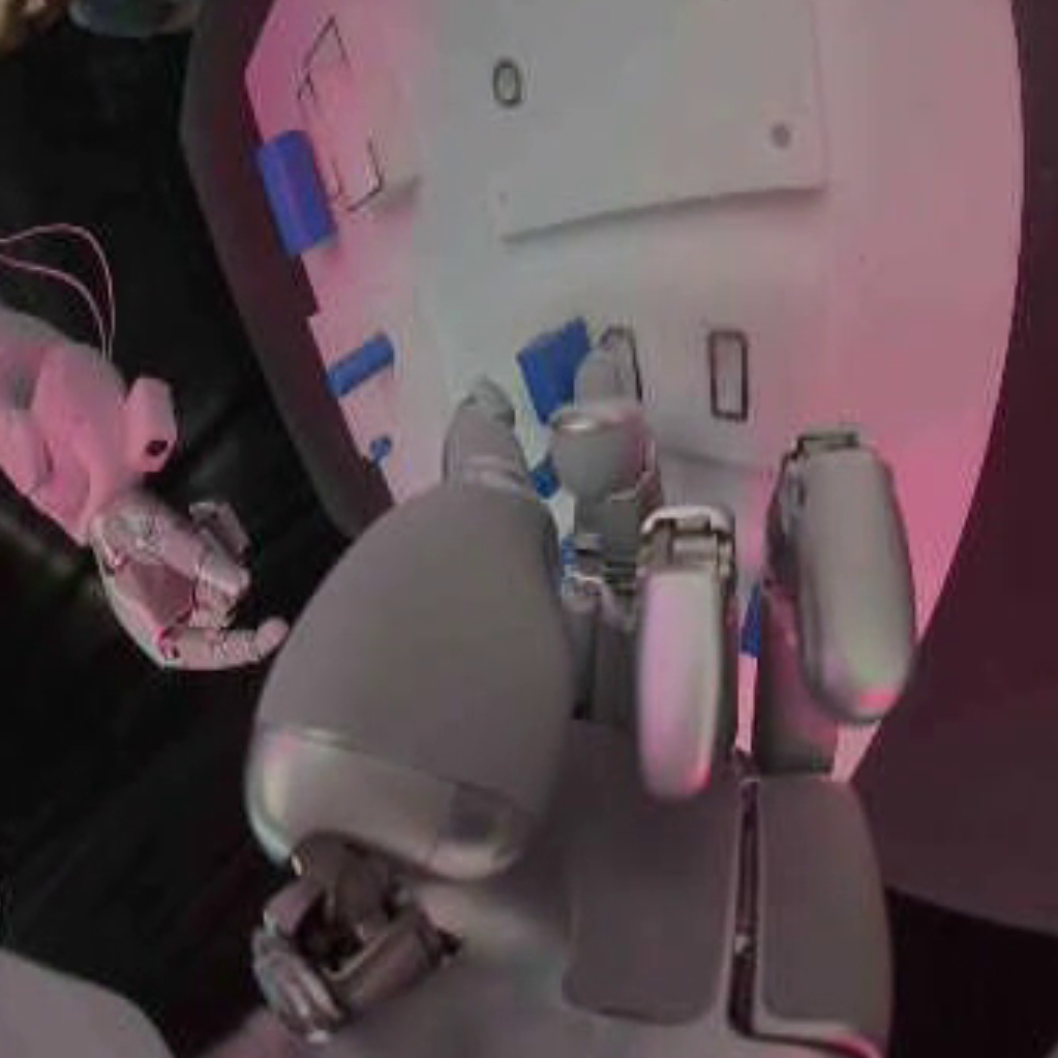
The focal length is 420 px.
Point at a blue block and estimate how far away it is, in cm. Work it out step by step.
Location: (286, 162)
Opposite edges: (278, 137), (313, 247)
Size in the image = sqrt((313 - 278)^2 + (247 - 137)^2) = 115 px
Physical size ≈ 5.7 cm
Distance from the camera = focal length * physical size / size in the image = 420 * 5.7 / 115 = 20.8 cm
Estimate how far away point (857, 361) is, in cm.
9.1
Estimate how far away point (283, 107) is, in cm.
19.8
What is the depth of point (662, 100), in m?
0.089
